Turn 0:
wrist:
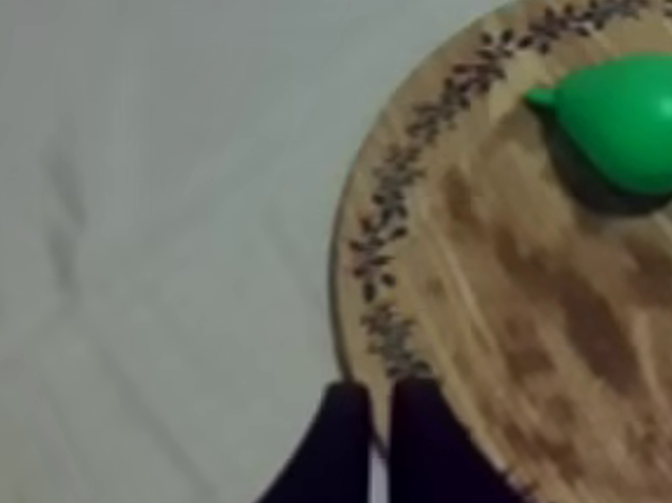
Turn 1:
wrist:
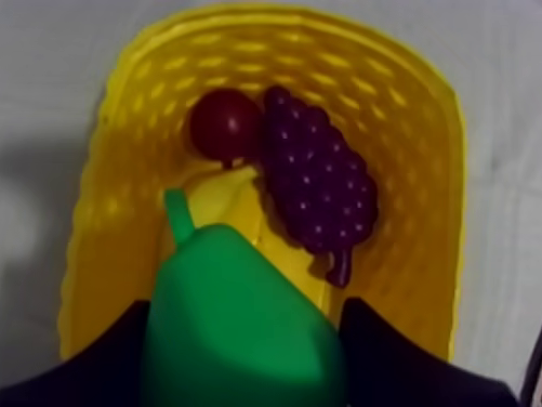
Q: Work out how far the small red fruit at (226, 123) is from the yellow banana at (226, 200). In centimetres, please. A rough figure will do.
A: Approximately 5 centimetres
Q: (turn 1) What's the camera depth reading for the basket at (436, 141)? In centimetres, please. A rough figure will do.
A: Approximately 22 centimetres
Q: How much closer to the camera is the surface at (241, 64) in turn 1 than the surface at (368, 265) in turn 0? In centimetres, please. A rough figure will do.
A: 15 centimetres
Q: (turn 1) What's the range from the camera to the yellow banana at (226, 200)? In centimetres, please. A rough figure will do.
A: Approximately 28 centimetres
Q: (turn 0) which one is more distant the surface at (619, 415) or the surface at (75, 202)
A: The surface at (75, 202)
